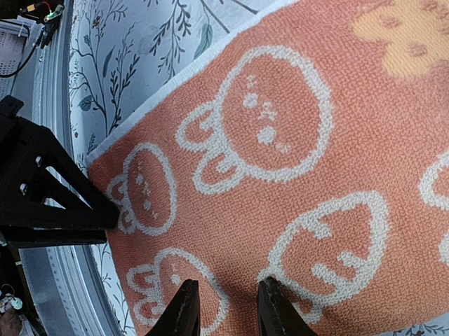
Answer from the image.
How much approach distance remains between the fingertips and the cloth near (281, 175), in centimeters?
1.1
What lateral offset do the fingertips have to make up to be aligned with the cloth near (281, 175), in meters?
0.018 right
